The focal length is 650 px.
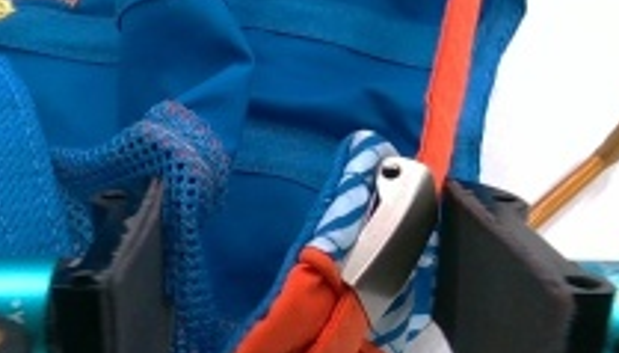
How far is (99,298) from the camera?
0.067 m

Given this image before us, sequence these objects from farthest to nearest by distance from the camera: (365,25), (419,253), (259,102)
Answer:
(365,25), (259,102), (419,253)

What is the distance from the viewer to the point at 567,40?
0.179 metres

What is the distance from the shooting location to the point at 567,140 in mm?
160

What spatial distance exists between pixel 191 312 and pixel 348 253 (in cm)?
2.6

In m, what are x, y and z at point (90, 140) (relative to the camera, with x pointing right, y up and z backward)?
(-0.049, 0.008, -0.138)

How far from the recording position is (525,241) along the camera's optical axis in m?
0.078

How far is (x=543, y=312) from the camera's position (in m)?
0.071

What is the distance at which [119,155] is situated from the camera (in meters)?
0.092

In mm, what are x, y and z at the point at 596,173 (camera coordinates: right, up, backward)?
(64, 0, -153)

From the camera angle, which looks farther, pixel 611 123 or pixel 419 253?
pixel 611 123

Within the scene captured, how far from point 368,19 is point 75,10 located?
76 millimetres

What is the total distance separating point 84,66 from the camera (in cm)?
15.5

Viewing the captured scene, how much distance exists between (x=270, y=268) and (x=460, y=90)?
4.8cm

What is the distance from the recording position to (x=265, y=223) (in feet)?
0.417

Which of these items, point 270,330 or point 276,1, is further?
point 276,1

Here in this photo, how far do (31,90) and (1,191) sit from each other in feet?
0.222

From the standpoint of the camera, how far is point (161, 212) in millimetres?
87

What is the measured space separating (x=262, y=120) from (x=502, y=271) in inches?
3.09

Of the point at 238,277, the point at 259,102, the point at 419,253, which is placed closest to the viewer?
the point at 419,253

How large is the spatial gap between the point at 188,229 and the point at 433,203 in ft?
0.113

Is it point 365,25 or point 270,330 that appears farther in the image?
point 365,25

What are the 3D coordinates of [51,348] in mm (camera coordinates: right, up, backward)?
(-29, -19, -68)
